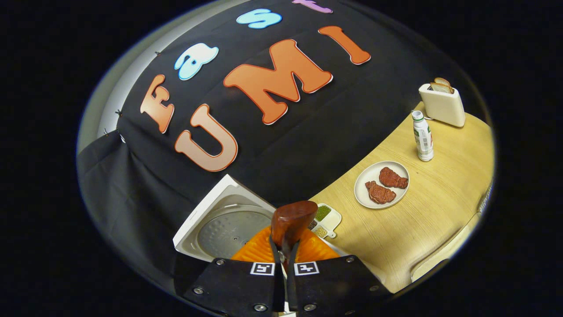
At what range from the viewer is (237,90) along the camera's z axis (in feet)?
1.533

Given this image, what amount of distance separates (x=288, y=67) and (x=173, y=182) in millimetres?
907

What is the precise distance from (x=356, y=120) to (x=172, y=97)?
87.9 cm

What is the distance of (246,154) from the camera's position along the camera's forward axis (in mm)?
612

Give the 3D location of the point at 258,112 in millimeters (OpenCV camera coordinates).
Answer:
(-96, -224, 519)

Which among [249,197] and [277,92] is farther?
[277,92]

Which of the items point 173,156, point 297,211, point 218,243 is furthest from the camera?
point 173,156

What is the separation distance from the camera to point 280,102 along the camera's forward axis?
504 mm

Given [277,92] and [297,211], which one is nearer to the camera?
[297,211]

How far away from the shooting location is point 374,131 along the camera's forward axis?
1.883 feet

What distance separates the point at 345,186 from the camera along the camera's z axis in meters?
0.551

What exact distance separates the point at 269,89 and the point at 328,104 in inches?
9.73

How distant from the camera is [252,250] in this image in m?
0.083

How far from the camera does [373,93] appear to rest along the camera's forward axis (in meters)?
0.486

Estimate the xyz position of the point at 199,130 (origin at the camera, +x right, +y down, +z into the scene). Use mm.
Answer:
(-376, -160, 538)

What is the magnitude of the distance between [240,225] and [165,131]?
68.3cm

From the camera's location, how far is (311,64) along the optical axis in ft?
1.409
